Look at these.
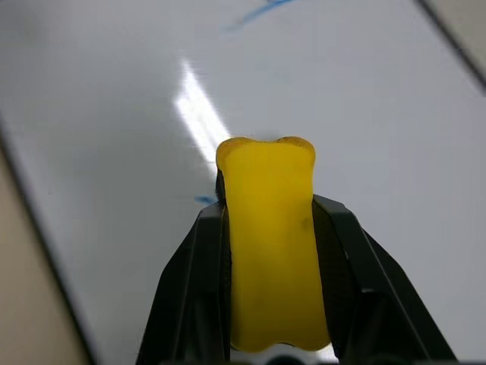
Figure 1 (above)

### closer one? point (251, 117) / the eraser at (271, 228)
Pretty sure it's the eraser at (271, 228).

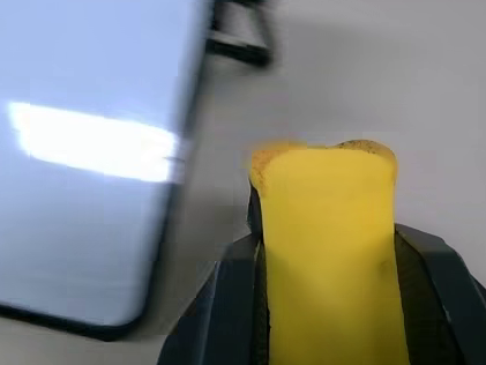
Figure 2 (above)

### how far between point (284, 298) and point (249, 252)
About 1.1 cm, straight-line.

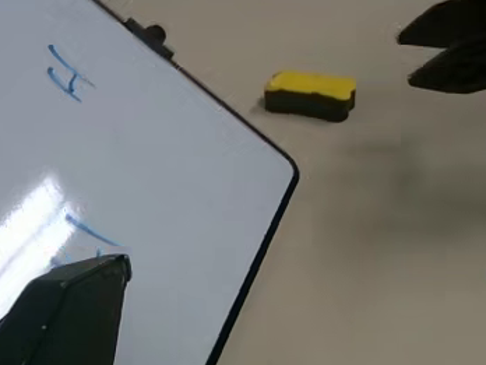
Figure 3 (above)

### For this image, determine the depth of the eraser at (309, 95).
Its depth is about 43.1 cm.

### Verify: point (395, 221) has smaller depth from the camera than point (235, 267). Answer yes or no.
No.

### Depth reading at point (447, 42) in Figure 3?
About 35.8 cm from the camera.

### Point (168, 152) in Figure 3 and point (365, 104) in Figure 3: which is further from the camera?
The more distant is point (365, 104) in Figure 3.

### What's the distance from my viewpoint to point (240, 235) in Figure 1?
8.7 cm.

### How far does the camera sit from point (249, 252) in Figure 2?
Point (249, 252) in Figure 2 sits about 8.3 cm away.

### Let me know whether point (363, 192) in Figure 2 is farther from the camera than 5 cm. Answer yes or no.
Yes.

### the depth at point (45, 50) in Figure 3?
Somewhere near 28.5 cm.

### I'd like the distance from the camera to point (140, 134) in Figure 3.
The camera is 28.8 cm from point (140, 134) in Figure 3.

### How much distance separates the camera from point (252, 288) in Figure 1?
8.2 cm.

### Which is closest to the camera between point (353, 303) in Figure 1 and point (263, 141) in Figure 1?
Point (353, 303) in Figure 1 is closest.

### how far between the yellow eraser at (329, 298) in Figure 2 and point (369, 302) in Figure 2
Estimated: 0.7 cm.

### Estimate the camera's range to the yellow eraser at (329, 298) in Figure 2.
Roughly 8.2 cm.

